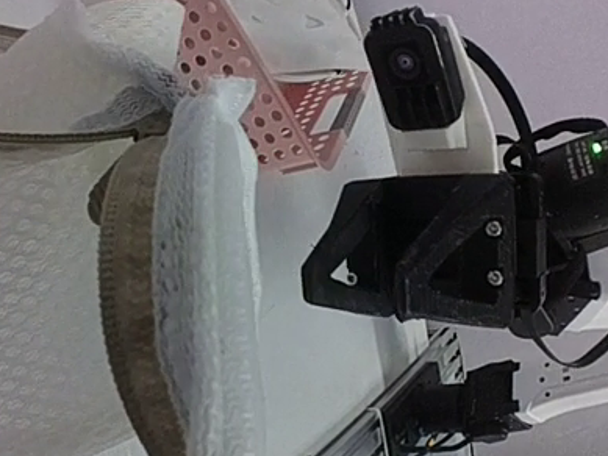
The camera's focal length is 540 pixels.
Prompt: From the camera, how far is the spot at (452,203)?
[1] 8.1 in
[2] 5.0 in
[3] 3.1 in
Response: [1]

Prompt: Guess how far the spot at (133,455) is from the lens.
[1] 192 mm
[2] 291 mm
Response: [2]

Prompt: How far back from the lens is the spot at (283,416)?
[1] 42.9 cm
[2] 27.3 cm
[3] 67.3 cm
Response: [1]

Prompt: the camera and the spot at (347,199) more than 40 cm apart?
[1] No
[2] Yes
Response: [1]

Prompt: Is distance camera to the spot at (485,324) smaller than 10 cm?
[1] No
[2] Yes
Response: [1]

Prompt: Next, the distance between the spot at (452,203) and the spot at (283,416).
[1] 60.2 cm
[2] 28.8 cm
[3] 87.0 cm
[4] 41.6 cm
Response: [2]

